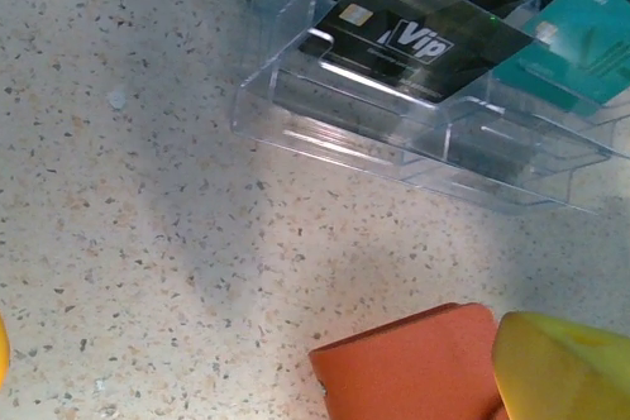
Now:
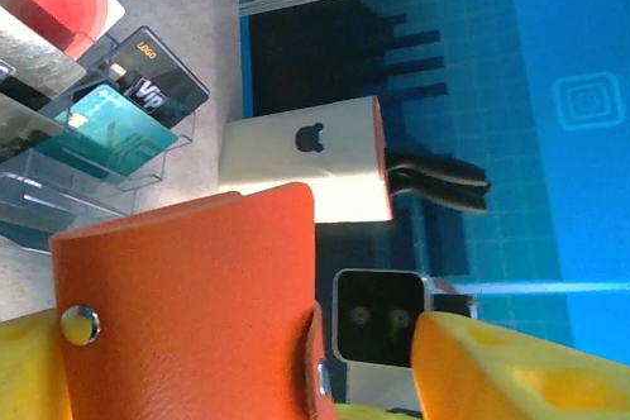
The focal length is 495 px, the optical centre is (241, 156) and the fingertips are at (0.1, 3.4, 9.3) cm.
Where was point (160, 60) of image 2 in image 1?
out of view
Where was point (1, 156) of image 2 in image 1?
[458, 82]
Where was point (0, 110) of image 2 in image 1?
[464, 24]
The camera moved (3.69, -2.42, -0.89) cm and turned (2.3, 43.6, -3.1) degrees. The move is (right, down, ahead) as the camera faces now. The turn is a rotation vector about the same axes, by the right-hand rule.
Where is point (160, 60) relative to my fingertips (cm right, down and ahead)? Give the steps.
In image 1: out of view, so can't triangulate
Depth by eye ~ 27.8 cm
Right of the camera = (x - centre x) * depth / focal length = (160 - 241) * 27.8 / 495 = -4.5 cm
Down from the camera = (y - centre y) * depth / focal length = (60 - 156) * 27.8 / 495 = -5.4 cm
Offset = (right, down, depth) - fingertips = (-4.5, -5.4, 27.8) - (0.1, 3.4, 9.3) = (-4.6, -8.8, 18.5) cm
Would closing now pinch that exact spot? no
